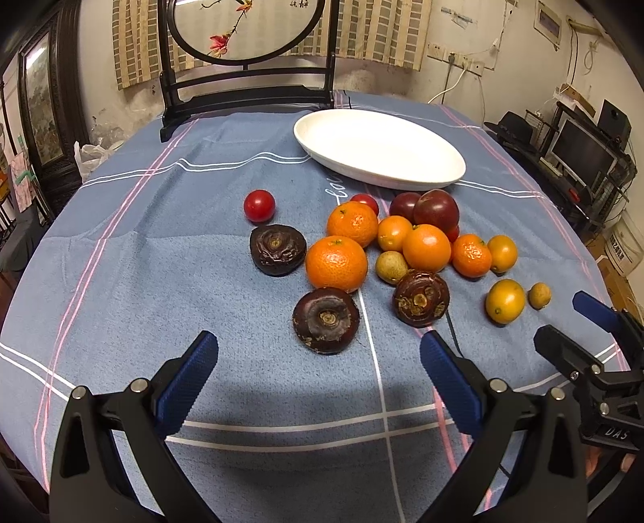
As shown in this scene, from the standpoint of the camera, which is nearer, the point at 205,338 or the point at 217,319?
the point at 205,338

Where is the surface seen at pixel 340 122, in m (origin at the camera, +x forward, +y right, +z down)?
(0.379, 0.038, -0.247)

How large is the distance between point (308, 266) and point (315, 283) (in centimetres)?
1.3

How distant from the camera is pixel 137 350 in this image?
0.466 ft

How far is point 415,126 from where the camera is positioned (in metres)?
0.38

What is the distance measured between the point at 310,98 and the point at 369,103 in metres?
0.20

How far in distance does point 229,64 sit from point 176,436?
0.56 meters

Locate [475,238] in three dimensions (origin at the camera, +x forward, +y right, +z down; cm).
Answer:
(19.5, 14.6, -2.4)

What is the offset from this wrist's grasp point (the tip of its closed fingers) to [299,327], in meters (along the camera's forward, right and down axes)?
(0.021, -0.012, 0.005)

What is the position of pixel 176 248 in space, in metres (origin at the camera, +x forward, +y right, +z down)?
(0.203, -0.132, -0.016)

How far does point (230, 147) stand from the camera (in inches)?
13.24

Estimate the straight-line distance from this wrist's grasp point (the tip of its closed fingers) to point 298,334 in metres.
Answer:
0.03

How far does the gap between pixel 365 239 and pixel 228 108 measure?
0.44 m

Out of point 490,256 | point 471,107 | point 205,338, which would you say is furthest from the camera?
point 471,107

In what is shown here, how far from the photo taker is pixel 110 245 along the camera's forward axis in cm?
19.8

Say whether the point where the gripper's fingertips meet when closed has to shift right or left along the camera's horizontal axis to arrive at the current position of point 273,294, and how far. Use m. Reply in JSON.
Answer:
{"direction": "left", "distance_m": 0.034}

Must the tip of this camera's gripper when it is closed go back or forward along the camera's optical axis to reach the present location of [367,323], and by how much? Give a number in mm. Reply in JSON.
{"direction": "forward", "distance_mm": 42}

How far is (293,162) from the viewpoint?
30.5 cm

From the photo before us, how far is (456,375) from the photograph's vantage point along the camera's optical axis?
0.239 ft

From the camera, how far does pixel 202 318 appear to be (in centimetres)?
16.6

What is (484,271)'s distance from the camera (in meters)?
0.19

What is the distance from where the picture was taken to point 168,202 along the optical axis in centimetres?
24.4

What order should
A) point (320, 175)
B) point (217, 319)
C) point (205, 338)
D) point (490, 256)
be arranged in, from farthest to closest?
point (320, 175) → point (490, 256) → point (217, 319) → point (205, 338)

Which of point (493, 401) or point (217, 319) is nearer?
point (493, 401)

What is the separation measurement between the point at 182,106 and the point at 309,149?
14.71 inches

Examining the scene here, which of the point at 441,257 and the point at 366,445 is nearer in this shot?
the point at 366,445

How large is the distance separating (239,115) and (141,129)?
10.36 inches
